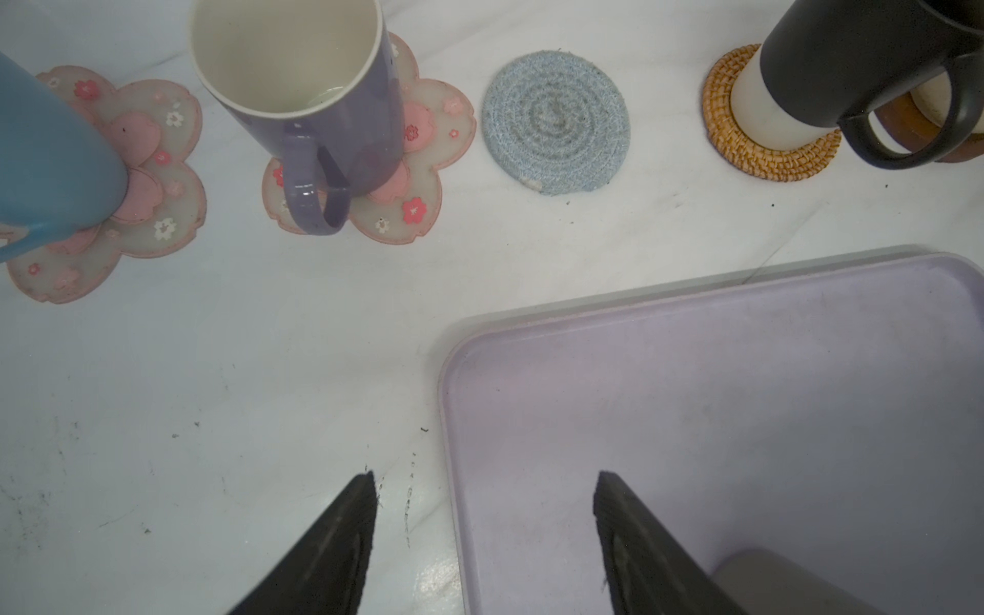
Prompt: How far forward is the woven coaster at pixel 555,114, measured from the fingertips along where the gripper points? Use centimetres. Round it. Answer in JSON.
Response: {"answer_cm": 22}

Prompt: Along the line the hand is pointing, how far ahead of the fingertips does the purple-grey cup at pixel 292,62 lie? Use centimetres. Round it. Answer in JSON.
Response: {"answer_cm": 18}

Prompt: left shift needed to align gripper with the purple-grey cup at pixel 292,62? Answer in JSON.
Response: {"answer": true}

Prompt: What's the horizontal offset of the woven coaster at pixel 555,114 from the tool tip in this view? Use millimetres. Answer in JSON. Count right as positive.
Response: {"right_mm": 49}

